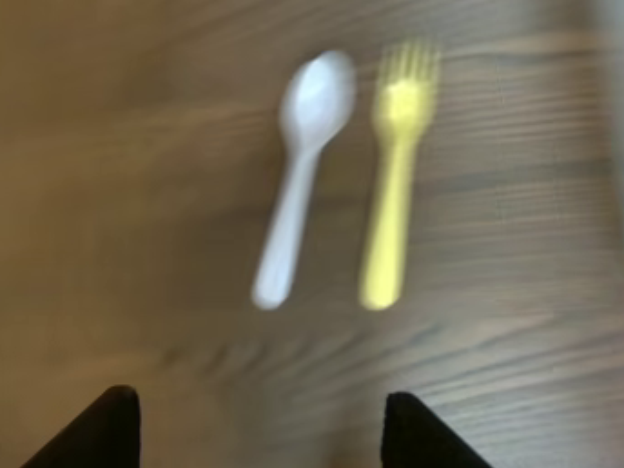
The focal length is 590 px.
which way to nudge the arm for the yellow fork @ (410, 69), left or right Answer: Right
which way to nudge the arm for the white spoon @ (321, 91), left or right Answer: Right
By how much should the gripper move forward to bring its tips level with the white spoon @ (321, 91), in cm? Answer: About 26.4 centimeters
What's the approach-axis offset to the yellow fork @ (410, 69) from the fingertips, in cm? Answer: About 26.4 centimeters
